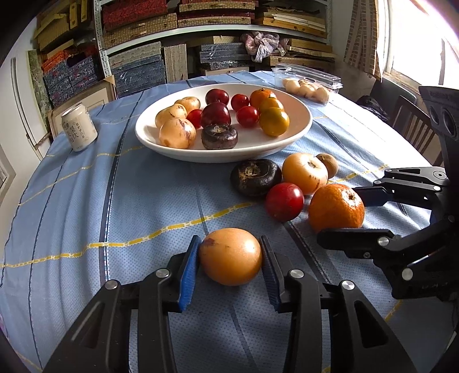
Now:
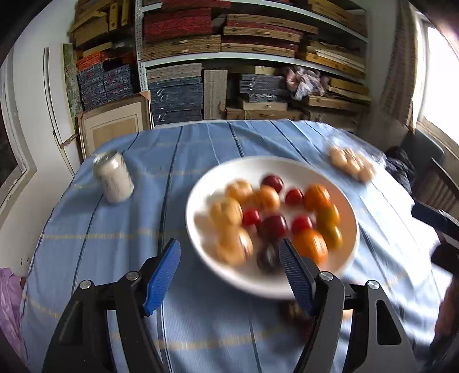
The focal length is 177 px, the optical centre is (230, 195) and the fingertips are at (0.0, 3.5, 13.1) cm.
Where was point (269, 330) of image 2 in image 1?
[222, 207]
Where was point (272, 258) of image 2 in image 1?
[214, 132]
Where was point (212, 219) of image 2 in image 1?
[158, 121]
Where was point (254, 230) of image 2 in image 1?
[201, 127]
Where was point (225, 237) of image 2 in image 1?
[166, 125]
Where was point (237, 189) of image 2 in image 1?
[183, 100]
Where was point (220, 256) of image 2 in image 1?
[163, 140]
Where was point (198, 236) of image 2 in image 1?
[146, 136]
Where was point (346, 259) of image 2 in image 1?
[295, 134]
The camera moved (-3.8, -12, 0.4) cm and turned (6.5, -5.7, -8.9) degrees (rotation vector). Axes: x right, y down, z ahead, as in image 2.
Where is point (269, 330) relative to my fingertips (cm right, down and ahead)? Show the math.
In image 1: (222, 207)
Lens distortion: too large to triangulate
Estimated depth ≈ 14.9 cm
Right of the camera ≈ 4.3 cm
Down from the camera ≈ 14.8 cm
From the fingertips = (right, down, depth) − fingertips = (4.3, 14.8, 14.9) − (0.0, 3.5, 13.1) = (4.3, 11.3, 1.8) cm
Between the fingers? no
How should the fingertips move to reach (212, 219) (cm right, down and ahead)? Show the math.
In image 1: (158, 121)
Lens distortion: too large to triangulate
Estimated depth ≈ 22.6 cm
Right of the camera = (x − centre x) × depth ÷ focal length = (212 − 230) × 22.6 ÷ 177 = -2.3 cm
Down from the camera = (y − centre y) × depth ÷ focal length = (219 − 195) × 22.6 ÷ 177 = 3.1 cm
From the fingertips = (right, down, depth) − fingertips = (-2.3, 3.1, 22.6) − (0.0, 3.5, 13.1) = (-2.3, -0.4, 9.5) cm
Between the fingers? no
